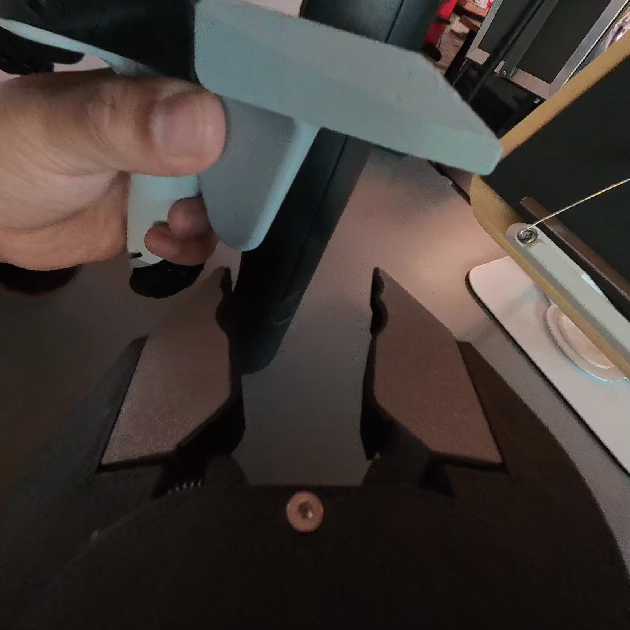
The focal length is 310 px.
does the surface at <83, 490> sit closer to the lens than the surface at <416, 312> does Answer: Yes
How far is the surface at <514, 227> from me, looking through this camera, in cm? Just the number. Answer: 22.9
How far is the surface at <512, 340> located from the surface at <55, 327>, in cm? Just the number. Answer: 35.7
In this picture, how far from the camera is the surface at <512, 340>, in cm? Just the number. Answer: 30.2
